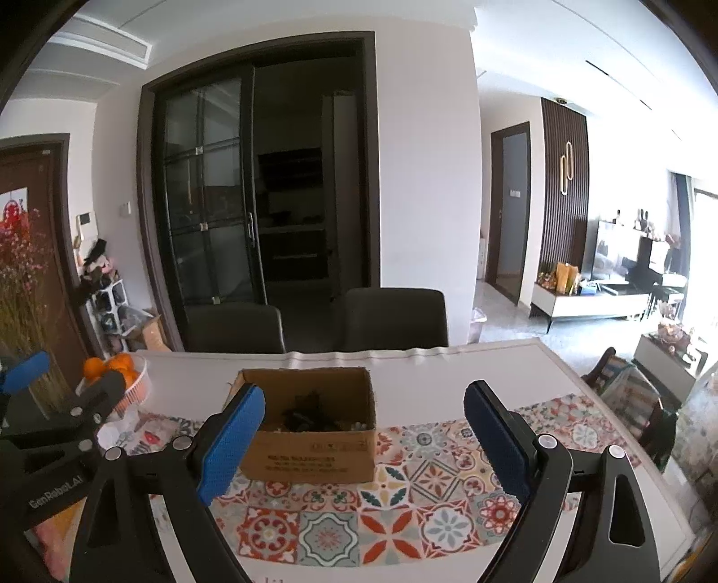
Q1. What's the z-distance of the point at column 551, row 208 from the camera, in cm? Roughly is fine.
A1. Somewhere near 212 centimetres.

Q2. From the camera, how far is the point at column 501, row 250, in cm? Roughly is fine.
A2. Somewhere near 344 centimetres.

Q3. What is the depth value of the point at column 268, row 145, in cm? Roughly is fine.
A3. The point at column 268, row 145 sits about 284 centimetres away.

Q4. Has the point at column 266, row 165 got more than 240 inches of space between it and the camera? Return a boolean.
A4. False

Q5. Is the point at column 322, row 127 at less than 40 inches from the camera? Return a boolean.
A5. False

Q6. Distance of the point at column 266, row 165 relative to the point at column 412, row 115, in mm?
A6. Just about 2439 millimetres.

